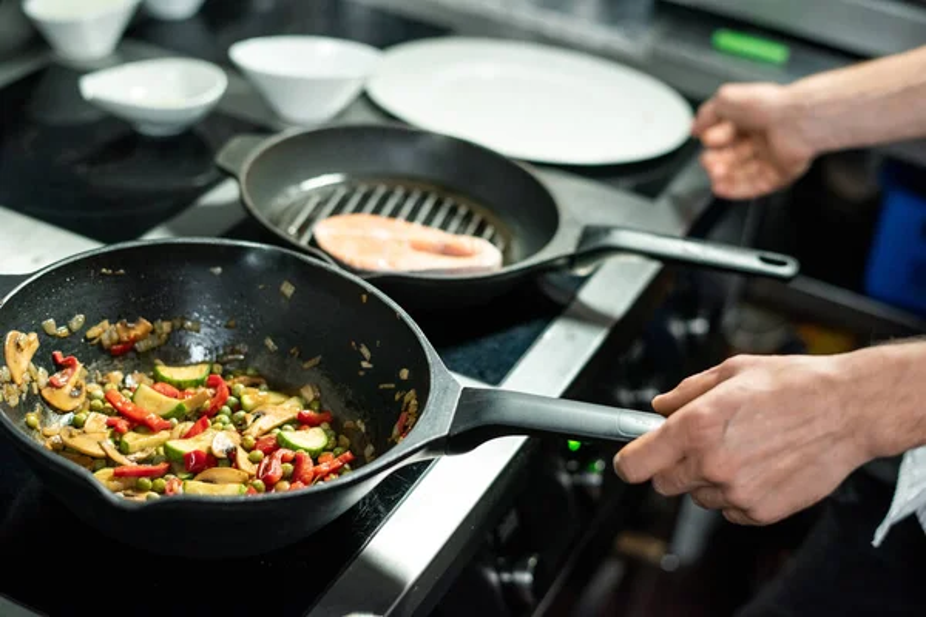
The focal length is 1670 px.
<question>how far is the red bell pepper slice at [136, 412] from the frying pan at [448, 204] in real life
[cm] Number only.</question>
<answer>41</answer>
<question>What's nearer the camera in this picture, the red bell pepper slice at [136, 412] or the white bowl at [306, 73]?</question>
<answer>red bell pepper slice</answer>
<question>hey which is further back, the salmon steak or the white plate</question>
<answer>white plate</answer>
